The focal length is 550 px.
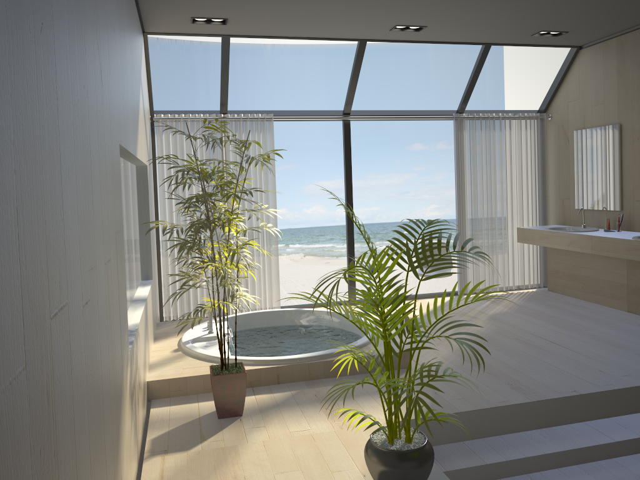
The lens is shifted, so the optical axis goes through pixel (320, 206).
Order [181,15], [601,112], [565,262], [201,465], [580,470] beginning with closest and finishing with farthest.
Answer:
[201,465], [580,470], [181,15], [601,112], [565,262]

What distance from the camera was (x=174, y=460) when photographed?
274 centimetres

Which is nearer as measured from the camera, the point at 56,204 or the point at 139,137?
the point at 56,204

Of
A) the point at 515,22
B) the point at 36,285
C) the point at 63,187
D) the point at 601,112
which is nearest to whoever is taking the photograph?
the point at 36,285

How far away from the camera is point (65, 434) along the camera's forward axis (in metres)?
1.19

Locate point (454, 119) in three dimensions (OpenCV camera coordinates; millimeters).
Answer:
(1535, -1000, 6305)

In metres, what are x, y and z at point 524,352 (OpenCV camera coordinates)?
(1.57, 1.12, 4.24)

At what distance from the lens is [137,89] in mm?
3906

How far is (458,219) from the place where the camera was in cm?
634

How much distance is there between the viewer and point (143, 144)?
14.0 ft

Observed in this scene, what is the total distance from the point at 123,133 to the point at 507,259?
500 cm

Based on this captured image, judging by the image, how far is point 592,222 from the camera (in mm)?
5985

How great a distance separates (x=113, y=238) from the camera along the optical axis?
2.16m

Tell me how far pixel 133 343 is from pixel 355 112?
4.01 m

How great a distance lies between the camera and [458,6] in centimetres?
451

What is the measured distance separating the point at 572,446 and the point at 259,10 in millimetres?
3727

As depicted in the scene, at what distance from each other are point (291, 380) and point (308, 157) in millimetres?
12934

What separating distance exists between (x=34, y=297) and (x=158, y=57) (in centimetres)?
1522

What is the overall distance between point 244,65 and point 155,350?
12882 mm

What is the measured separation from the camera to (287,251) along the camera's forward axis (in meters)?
16.4

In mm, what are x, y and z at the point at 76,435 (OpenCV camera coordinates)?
(-572, 539, 1301)

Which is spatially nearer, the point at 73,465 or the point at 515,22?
the point at 73,465

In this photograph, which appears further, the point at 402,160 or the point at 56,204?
the point at 402,160
